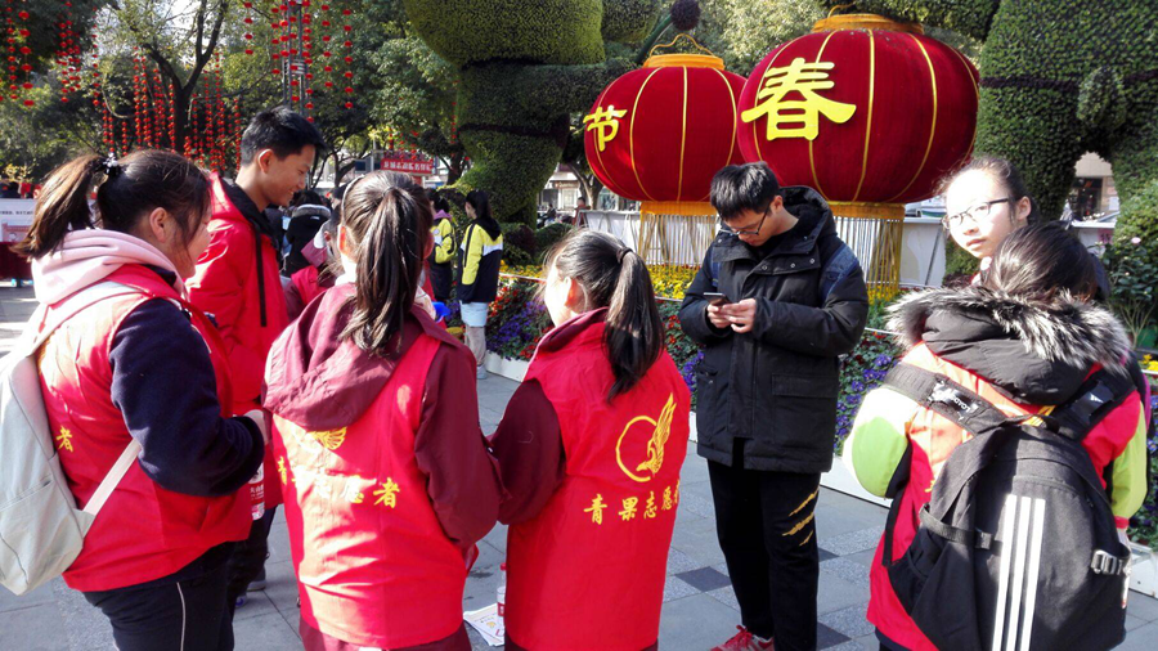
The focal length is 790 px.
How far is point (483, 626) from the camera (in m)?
2.90
